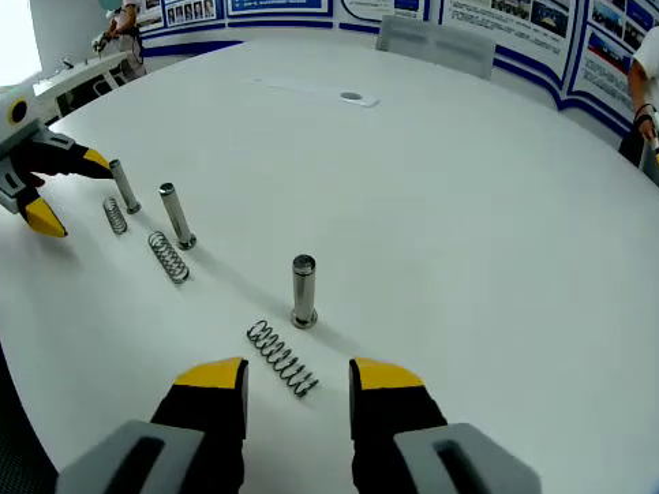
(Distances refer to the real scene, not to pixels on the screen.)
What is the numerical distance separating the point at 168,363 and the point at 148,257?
97mm

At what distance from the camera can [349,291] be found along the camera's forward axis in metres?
0.198

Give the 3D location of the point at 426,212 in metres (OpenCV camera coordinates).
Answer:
(0.091, -0.031, 0.259)

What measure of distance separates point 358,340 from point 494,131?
44.8cm

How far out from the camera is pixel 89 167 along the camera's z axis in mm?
216

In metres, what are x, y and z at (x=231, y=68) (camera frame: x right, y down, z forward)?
(-0.240, -0.449, 0.594)

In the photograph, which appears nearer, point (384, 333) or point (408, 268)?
point (384, 333)

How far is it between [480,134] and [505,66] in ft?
5.717

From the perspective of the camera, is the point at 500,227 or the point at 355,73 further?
the point at 355,73

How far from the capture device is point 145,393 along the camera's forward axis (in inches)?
5.21

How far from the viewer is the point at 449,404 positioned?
145 millimetres

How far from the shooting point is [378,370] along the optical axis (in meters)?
0.097

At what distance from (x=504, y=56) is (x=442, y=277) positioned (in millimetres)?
2063

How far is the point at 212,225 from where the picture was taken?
23.0cm

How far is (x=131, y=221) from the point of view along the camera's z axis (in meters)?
0.227

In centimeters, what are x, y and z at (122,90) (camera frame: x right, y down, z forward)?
(-55.8, -42.1, 54.5)

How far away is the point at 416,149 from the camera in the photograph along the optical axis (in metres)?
0.339

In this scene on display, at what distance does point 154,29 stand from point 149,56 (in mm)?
520

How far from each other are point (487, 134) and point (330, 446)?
0.482 meters

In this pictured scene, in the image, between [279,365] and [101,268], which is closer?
[279,365]

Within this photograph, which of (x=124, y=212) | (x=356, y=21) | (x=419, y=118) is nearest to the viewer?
(x=124, y=212)

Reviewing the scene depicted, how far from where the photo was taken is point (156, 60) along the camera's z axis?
9.486ft

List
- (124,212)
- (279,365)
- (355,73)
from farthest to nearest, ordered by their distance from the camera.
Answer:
(355,73) > (124,212) > (279,365)
